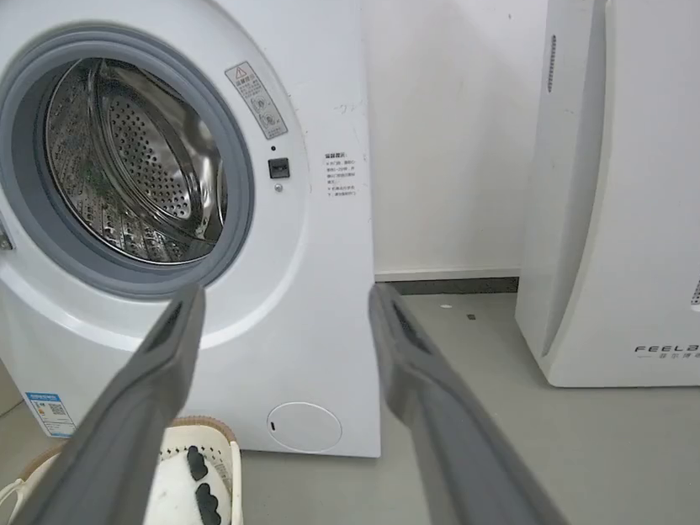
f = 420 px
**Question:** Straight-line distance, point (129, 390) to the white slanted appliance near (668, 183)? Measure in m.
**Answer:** 0.696 metres

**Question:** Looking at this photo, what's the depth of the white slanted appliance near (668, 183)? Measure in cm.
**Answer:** 59.1 centimetres

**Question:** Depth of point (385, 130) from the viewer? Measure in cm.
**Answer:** 92.5 centimetres

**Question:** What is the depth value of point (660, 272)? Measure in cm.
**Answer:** 65.7 centimetres

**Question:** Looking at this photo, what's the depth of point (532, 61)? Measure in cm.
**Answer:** 86.2 centimetres

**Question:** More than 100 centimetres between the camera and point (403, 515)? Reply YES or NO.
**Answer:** NO

